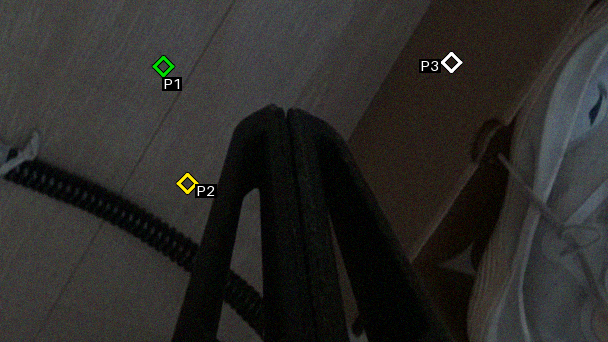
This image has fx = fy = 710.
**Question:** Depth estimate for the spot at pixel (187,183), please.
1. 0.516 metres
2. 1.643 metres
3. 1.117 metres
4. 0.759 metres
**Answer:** 1

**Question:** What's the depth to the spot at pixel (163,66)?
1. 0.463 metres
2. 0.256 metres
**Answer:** 1

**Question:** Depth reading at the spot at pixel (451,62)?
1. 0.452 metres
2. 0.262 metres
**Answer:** 1

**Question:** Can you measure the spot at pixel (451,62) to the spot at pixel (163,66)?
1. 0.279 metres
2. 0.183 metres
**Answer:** 2

